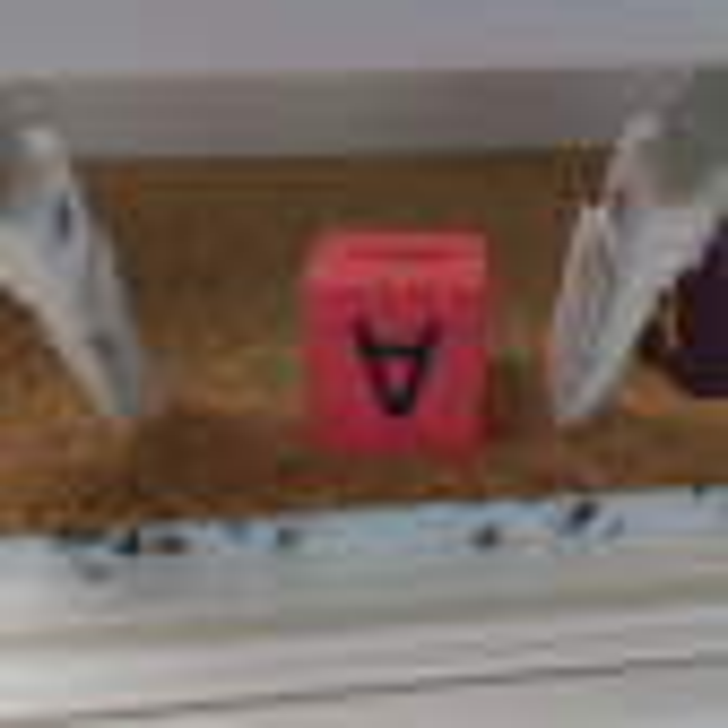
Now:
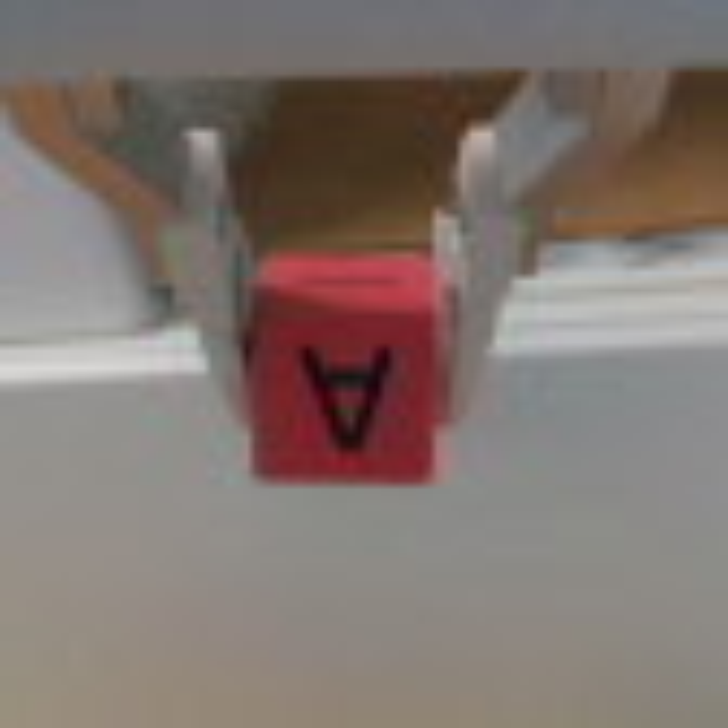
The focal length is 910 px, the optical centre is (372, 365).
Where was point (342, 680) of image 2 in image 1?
out of view
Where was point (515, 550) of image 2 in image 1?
out of view
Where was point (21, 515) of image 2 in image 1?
out of view
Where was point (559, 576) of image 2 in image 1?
out of view
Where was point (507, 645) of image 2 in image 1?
out of view
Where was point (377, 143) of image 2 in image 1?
out of view
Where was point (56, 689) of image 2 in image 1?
out of view
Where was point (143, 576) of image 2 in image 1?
out of view
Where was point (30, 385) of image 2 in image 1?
out of view
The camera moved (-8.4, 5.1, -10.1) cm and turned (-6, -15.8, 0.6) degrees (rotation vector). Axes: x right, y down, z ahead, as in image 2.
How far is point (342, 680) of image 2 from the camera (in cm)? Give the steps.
Match in image 1: out of view, so can't triangulate
Depth ≈ 28.1 cm
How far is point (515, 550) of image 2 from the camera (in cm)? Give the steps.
Match in image 1: out of view, so can't triangulate
Depth ≈ 26.1 cm
